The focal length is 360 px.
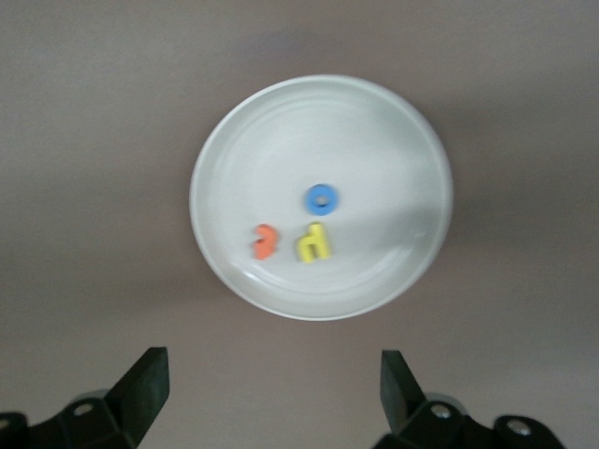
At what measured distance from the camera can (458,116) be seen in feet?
0.91

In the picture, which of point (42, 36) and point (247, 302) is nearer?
point (42, 36)

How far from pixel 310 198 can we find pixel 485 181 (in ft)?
0.47

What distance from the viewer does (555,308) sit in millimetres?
338

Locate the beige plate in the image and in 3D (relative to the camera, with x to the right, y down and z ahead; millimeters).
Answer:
[411,141], at (81, -63, 269)

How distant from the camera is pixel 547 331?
1.143 feet

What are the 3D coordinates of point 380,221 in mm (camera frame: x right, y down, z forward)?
(66, -4, 303)

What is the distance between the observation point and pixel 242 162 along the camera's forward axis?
0.28 metres

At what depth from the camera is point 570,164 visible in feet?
0.95

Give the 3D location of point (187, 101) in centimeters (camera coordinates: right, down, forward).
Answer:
(-8.7, -9.5, 27.6)

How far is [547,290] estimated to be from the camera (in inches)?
13.05

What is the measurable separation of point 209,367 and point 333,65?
308 mm

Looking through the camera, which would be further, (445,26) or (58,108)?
(58,108)

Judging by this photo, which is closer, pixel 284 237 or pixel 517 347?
pixel 284 237

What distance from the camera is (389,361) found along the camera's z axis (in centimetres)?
13.4

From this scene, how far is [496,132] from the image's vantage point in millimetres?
281

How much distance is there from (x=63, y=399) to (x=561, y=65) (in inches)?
22.08

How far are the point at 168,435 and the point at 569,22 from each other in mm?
536
